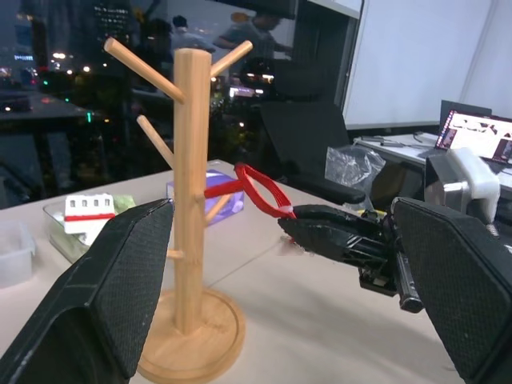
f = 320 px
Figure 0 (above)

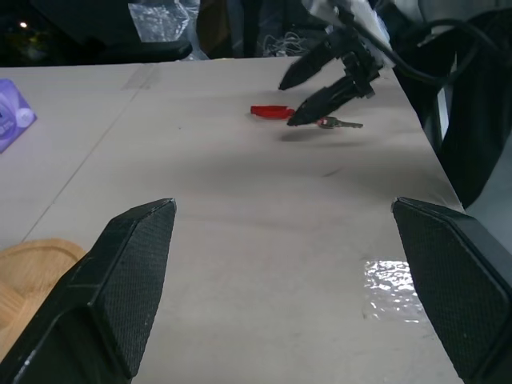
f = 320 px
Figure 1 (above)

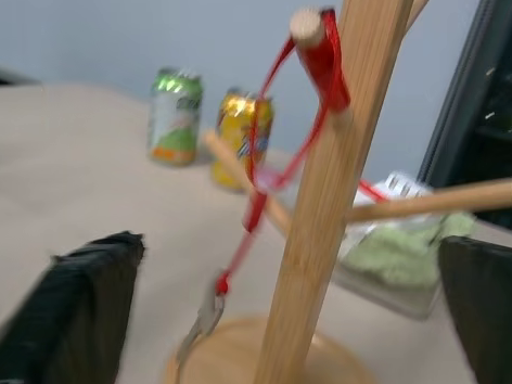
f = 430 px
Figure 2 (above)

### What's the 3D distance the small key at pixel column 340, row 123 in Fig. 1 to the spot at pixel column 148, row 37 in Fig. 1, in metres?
0.937

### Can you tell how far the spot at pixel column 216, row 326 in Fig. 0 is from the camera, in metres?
0.347

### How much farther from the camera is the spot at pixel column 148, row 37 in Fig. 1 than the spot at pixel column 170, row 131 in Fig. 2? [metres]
0.537

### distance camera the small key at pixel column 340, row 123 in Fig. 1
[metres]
0.370

